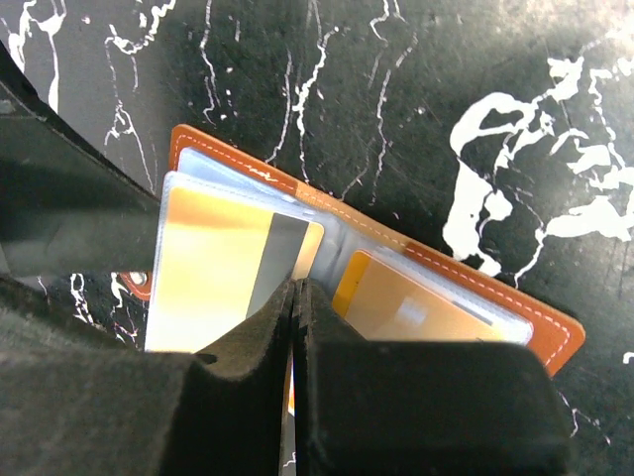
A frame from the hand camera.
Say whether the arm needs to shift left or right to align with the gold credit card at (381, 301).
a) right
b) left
a) right
